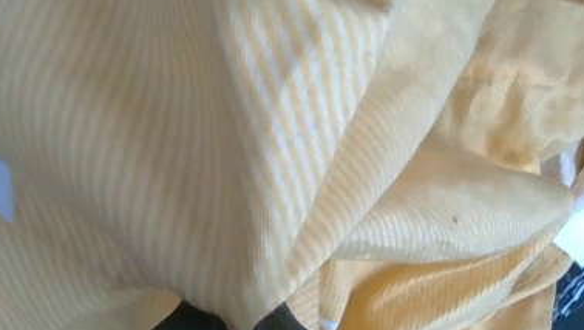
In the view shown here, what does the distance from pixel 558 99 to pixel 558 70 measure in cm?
1.8

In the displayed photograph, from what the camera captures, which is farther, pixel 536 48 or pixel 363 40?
pixel 536 48

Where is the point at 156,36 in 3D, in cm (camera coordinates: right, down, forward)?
(-2.6, -2.5, 12.8)

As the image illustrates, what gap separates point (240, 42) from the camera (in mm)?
118

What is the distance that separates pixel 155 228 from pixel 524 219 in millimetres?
256

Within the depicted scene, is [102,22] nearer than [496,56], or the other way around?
[102,22]

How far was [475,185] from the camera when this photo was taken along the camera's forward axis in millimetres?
313

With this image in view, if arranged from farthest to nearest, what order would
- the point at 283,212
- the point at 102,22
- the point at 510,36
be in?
the point at 510,36, the point at 102,22, the point at 283,212

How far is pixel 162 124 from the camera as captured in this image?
12.2 centimetres

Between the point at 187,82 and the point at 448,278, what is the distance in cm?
26.4

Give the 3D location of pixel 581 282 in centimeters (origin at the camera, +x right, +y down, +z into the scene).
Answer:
(24.6, 10.1, 58.1)

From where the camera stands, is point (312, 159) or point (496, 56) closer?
point (312, 159)

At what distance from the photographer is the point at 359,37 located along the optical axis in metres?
0.127

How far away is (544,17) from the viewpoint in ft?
1.100

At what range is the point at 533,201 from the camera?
0.338 m

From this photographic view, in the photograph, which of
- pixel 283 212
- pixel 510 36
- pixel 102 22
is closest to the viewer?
pixel 283 212

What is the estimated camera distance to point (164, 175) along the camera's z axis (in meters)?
0.118

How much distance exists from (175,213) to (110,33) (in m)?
0.041

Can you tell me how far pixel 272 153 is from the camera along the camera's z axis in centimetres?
11.4

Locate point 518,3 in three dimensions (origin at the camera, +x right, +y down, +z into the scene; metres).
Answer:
(0.106, -0.076, 0.324)

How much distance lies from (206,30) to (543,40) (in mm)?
263

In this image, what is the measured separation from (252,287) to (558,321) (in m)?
0.558

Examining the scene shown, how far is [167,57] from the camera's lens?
12.6 cm
